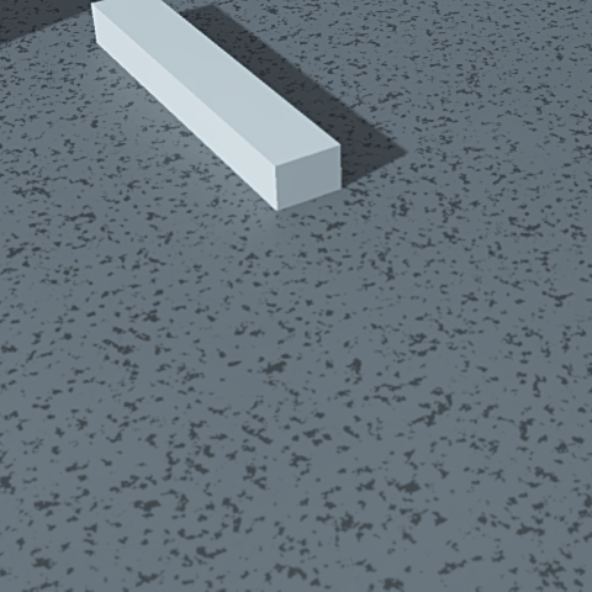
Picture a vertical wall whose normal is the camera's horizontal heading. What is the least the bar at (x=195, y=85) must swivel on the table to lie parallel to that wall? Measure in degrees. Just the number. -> 60
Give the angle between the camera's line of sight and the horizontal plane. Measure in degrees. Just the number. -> 37
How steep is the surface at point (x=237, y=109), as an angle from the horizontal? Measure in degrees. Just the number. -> 0
